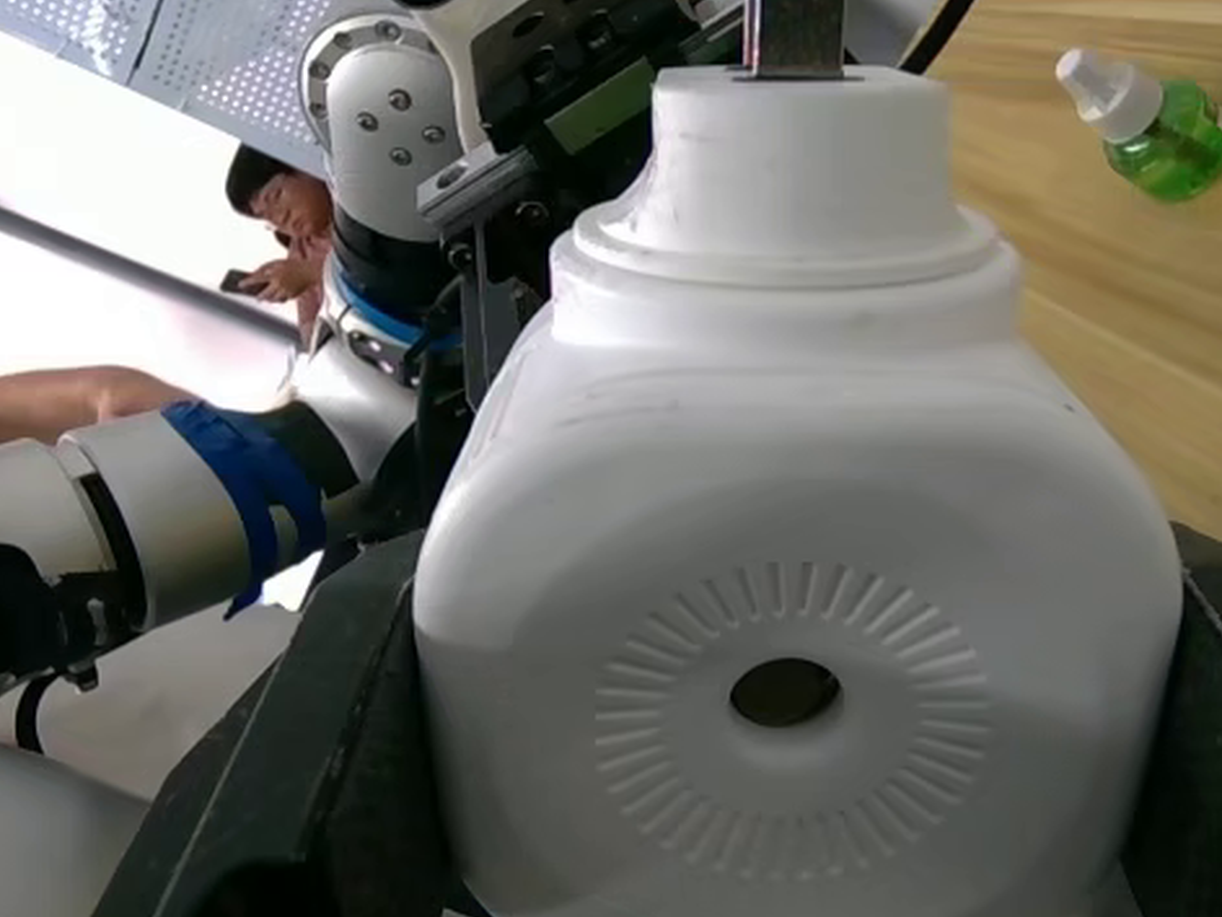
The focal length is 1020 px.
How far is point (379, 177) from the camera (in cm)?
26.8
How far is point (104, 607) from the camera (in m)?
0.273
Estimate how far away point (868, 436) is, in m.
0.066
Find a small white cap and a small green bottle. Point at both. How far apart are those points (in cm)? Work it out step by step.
Small white cap: pixel (1119, 99), depth: about 40.0 cm
Small green bottle: pixel (1171, 138), depth: about 40.9 cm
Offset in the image plane: about 2.8 cm
Depth offset = 40.9 - 40.0 = 0.9 cm
Straight-line distance = sqrt(offset in the image plane^2 + depth offset^2) = sqrt(2.8^2 + 0.9^2) = 2.9 cm
